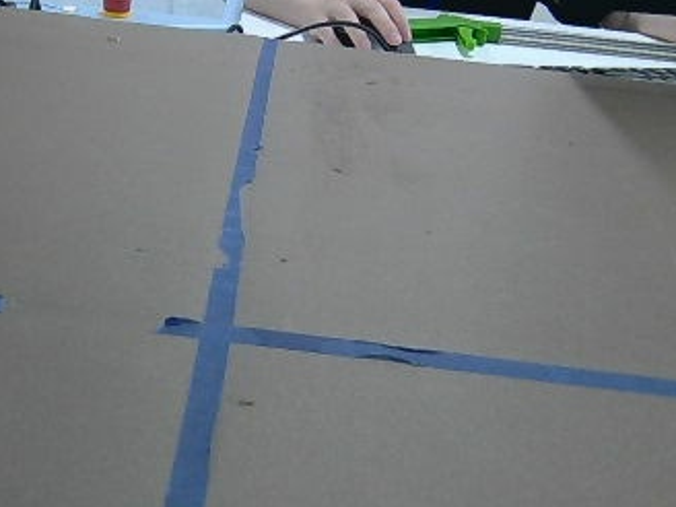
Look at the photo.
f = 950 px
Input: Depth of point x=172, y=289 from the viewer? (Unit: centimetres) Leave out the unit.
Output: 33.1
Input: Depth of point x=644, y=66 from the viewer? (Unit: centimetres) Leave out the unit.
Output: 117.6
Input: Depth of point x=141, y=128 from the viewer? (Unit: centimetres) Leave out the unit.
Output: 47.2
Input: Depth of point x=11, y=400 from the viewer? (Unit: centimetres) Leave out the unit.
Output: 26.0
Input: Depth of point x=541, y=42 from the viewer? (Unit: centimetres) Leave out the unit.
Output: 122.1
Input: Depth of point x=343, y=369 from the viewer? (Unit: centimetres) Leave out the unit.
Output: 30.2
